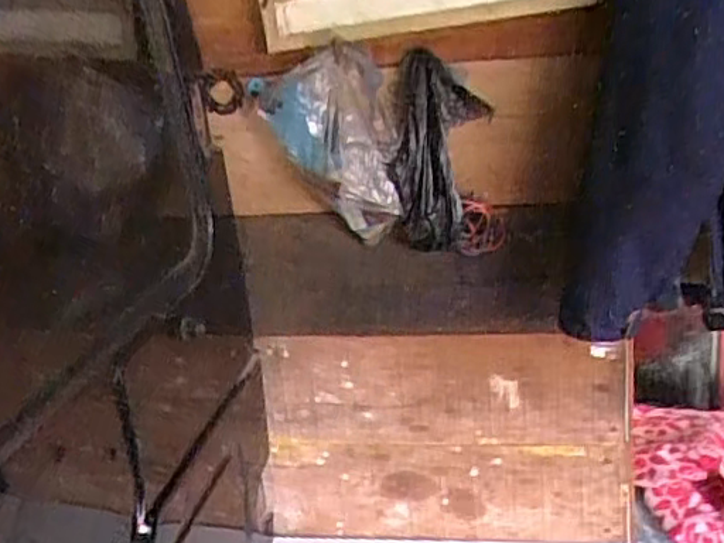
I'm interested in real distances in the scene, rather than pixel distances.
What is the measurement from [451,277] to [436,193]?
138 mm

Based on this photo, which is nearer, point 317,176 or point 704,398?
point 317,176

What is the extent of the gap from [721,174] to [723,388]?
72.17 inches

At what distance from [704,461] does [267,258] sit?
1263 mm

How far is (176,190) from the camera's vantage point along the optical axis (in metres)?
1.043

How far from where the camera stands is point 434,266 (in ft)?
3.481

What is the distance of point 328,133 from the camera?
3.304 feet

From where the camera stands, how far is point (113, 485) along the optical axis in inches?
31.01

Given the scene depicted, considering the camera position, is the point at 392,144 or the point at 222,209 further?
the point at 222,209

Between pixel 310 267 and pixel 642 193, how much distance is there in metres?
0.466

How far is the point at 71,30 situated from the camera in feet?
3.148

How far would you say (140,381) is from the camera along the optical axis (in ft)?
3.880

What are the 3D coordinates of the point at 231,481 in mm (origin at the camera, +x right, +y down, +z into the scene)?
(-202, 324, 1234)

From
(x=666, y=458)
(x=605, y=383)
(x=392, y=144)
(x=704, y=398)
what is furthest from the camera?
(x=704, y=398)

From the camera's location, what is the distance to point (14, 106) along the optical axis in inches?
38.46

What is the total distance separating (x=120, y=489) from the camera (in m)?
0.790

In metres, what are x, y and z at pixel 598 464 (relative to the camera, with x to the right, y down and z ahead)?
(0.340, 0.277, 1.132)

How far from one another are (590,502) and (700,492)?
802 millimetres

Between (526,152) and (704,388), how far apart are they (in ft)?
5.734

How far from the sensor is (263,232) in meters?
1.110

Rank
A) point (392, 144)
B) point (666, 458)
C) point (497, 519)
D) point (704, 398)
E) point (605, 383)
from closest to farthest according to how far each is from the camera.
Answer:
point (392, 144), point (605, 383), point (497, 519), point (666, 458), point (704, 398)

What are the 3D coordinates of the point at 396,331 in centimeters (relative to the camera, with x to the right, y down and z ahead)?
(4.9, 8.6, 113.1)
